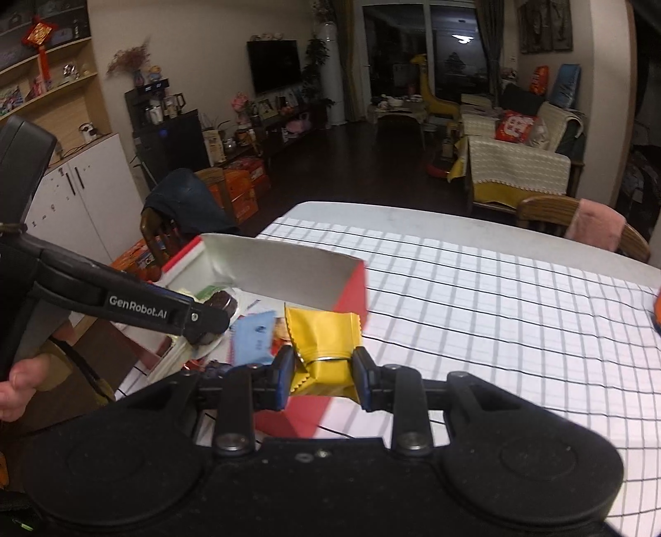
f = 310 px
Looking at this photo, is point (359, 262) farther from the camera than point (432, 175)? Yes or no?

no

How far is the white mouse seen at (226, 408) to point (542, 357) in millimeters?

no white mouse in this image

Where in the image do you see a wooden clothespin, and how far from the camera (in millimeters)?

wooden clothespin not visible

How far away from the viewer does the box seen at (281, 272) sit in millimeters?

441 mm

At which pixel can you see the dark garment, and how far away, in millimeters?

(186, 203), 892 mm

How much distance separates the camera from point (215, 113) in millimeters?

2601 mm

